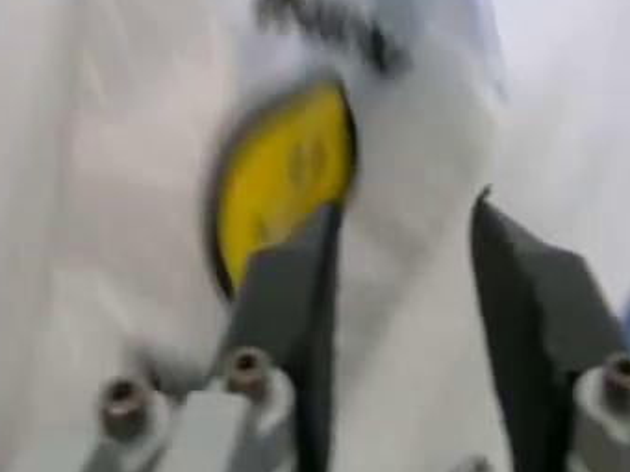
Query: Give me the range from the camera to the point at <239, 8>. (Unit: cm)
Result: 29.6 cm
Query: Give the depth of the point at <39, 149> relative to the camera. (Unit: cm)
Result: 35.6 cm
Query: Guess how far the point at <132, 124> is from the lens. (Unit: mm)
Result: 308 mm
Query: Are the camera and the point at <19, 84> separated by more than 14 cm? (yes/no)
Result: yes
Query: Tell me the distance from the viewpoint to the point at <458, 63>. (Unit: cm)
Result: 40.9 cm
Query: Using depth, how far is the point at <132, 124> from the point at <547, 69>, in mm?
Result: 349 mm
